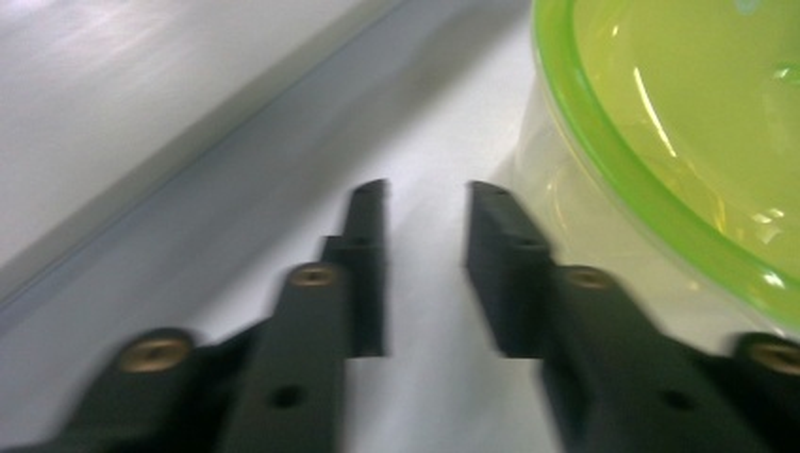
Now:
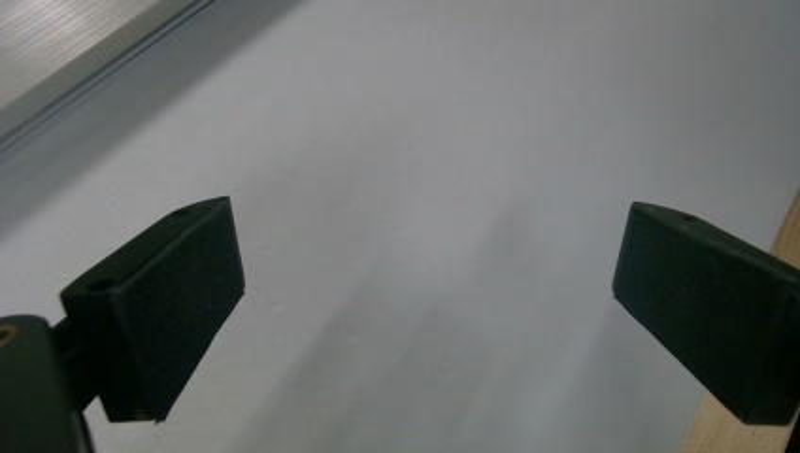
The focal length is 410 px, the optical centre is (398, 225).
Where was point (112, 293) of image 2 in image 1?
on the gripper
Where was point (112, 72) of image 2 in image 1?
[84, 251]
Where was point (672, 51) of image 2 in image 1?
out of view
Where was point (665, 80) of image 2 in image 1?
out of view
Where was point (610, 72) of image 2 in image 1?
out of view
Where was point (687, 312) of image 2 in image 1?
on the gripper
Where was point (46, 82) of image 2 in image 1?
out of view
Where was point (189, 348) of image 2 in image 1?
on the gripper
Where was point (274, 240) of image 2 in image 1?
out of view
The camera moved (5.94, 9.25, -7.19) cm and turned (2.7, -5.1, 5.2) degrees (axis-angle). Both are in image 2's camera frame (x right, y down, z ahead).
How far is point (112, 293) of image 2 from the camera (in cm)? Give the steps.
In image 1: it moves with the camera, so can't triangulate
Depth by eye ≈ 5.8 cm
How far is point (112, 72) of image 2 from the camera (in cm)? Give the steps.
In image 1: (84, 251)
Lens distortion: small
With the camera's turn undone = (84, 251) rotated by (-2.7, 5.1, -5.2) degrees = (141, 294)
Disparity in y = 294 − 72 = 222 px
Pixels from centre = 294 − 225 = 69 px
Depth = (focal length × move down − pixels from centre × move ahead) / disparity = (410 × 9.25 − 69 × (-7.19)) / 222 = (3792.5 − (-496.11)) / 222 = 4288.61 / 222 = 19.3 cm
